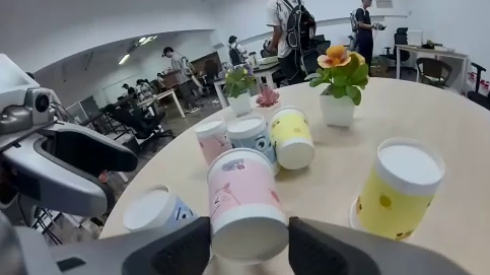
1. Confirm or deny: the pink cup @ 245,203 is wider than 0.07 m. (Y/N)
N
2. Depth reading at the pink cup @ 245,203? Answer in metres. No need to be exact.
0.09 m
